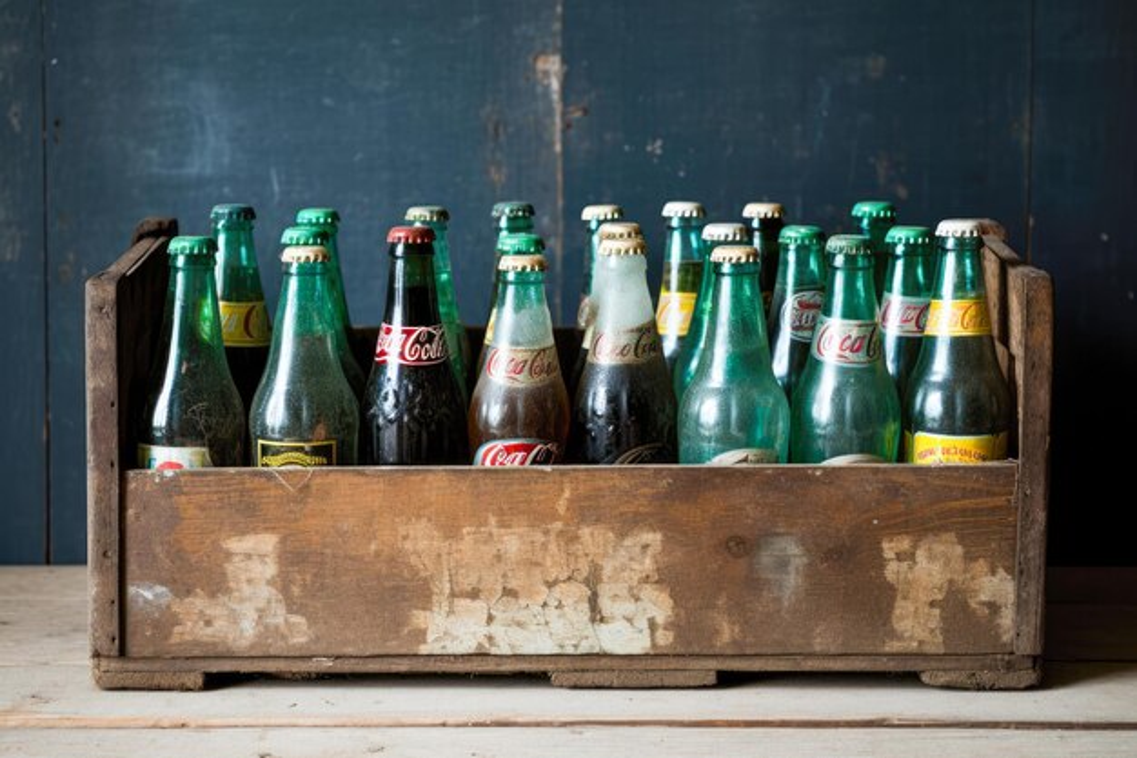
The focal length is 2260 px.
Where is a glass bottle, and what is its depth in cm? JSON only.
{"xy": [958, 364], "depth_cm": 127.1}
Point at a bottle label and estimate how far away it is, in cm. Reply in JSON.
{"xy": [954, 448], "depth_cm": 125.2}
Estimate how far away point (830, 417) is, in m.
1.265
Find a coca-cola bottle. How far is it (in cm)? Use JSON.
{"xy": [413, 368], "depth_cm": 126.4}
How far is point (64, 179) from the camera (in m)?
1.555
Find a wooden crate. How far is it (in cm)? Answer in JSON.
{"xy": [560, 548], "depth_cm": 119.1}
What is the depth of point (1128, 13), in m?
1.524
